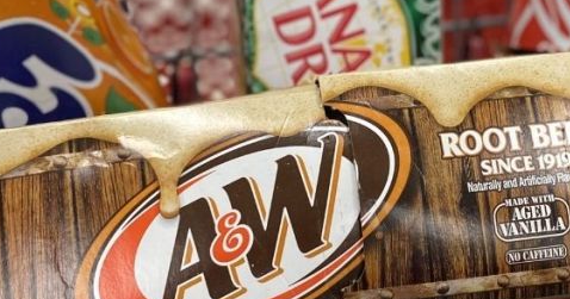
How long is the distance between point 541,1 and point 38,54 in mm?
504

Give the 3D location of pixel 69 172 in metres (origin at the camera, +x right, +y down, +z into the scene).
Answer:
(-0.13, 0.01, 0.55)

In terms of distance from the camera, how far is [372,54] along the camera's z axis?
31.0 inches

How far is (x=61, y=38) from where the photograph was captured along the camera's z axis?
0.69 m

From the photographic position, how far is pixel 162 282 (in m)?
0.54

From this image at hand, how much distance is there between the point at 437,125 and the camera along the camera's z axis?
55cm

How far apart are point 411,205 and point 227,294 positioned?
13 centimetres

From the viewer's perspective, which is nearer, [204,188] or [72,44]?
[204,188]

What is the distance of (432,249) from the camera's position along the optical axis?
0.55 metres

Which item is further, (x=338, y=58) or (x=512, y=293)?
(x=338, y=58)

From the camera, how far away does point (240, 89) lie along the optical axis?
0.88 metres

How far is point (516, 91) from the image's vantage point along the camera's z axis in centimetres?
56

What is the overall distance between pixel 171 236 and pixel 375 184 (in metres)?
0.13

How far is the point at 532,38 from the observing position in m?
0.89

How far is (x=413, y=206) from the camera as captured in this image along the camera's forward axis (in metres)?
0.55

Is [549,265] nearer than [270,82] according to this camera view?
Yes

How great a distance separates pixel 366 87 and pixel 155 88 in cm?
28

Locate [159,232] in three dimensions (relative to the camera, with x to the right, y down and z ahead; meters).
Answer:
(-0.08, 0.05, 0.55)

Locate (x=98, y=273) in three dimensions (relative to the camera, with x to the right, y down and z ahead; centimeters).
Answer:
(-11, 7, 54)

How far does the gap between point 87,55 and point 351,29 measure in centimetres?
23

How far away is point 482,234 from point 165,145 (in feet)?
0.68
